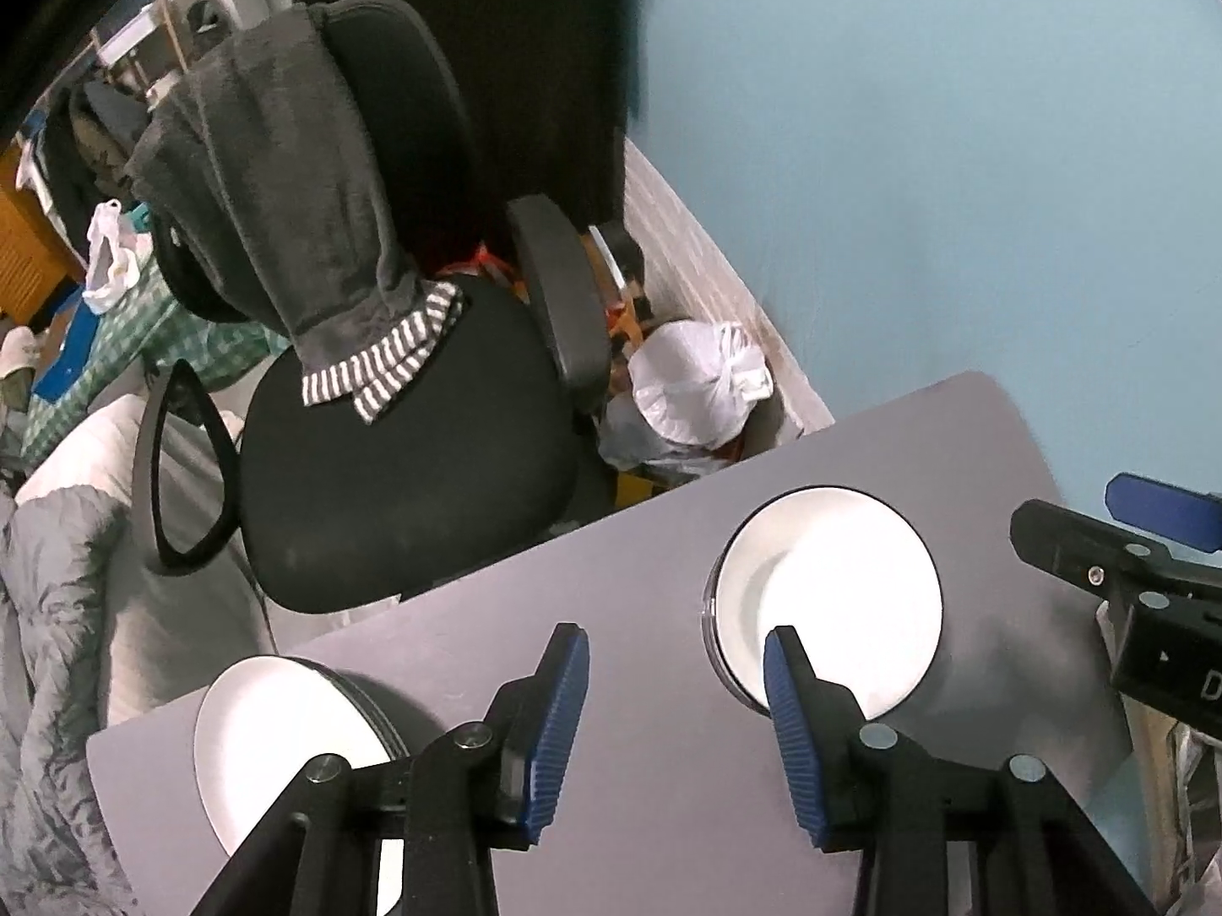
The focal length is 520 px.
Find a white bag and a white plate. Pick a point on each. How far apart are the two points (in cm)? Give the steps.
White bag: pixel (701, 377), depth ≈ 70.1 cm
White plate: pixel (269, 713), depth ≈ 23.1 cm
Difference in the image plane ≈ 42.0 cm
Depth difference = 70.1 - 23.1 = 47.0 cm
Straight-line distance = √(difference in the image plane² + depth difference²) = √(42.0² + 47.0²) = 63.0 cm
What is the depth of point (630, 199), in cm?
92.0
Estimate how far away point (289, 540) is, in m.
0.487
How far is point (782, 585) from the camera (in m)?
0.249
